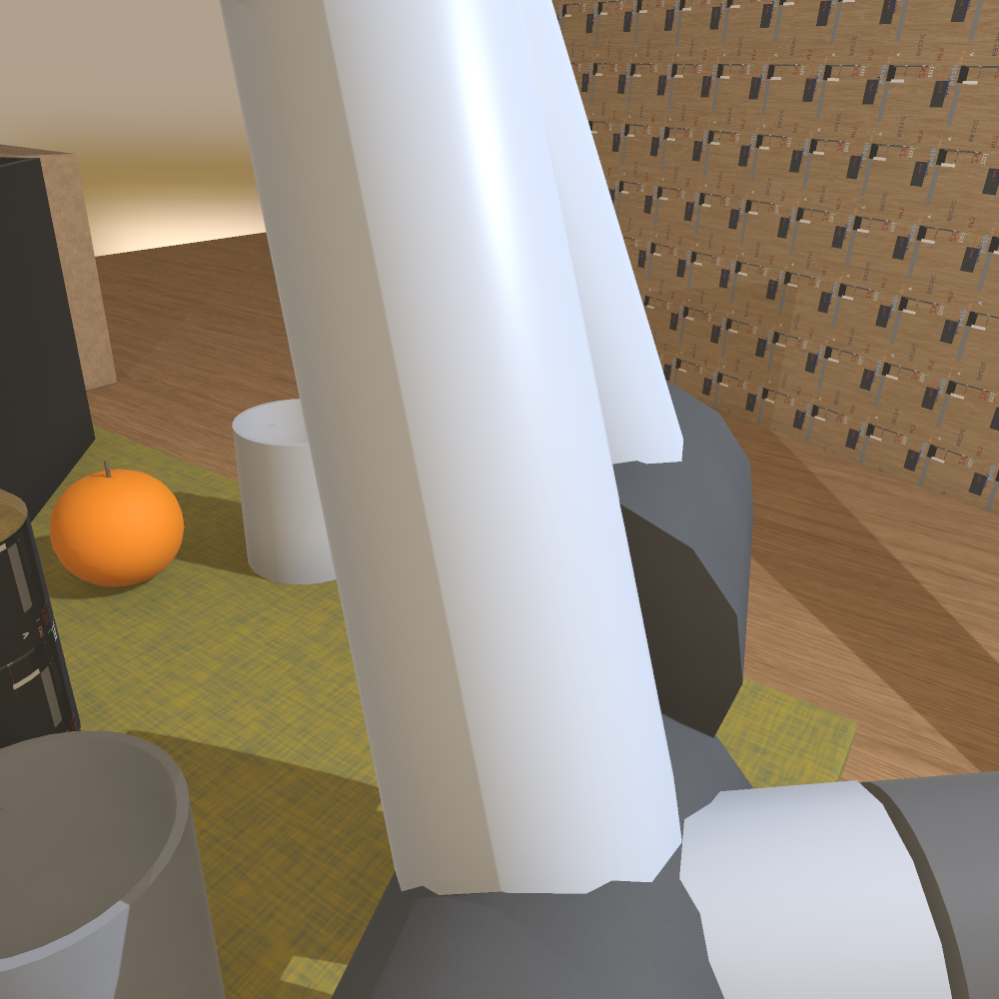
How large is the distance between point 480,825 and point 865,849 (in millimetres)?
77

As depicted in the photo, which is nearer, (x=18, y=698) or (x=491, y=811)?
(x=491, y=811)

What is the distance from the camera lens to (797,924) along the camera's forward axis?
0.152 metres

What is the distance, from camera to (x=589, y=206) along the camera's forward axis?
0.187 metres

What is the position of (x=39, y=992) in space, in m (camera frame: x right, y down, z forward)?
(-0.101, 0.108, 0.179)

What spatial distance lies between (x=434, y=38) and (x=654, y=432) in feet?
0.330

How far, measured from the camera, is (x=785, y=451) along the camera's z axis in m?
2.695

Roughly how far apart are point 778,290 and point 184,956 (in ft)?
9.222

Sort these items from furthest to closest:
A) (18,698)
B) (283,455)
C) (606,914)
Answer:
1. (283,455)
2. (18,698)
3. (606,914)

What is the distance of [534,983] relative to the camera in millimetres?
134

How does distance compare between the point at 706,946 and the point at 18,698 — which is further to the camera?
the point at 18,698

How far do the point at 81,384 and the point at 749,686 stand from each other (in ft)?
1.832

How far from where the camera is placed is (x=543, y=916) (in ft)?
0.475

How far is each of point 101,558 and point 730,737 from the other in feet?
1.154

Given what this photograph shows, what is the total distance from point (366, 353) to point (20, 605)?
0.250m

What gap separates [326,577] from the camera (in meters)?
0.507

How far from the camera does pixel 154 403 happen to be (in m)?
2.861

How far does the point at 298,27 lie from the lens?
14.9cm

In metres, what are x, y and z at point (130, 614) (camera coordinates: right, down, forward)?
(-0.212, 0.066, 0.469)

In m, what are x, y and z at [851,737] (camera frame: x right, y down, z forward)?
(0.174, 0.118, 0.404)

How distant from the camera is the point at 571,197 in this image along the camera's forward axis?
183 millimetres

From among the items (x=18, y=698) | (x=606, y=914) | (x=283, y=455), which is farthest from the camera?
(x=283, y=455)
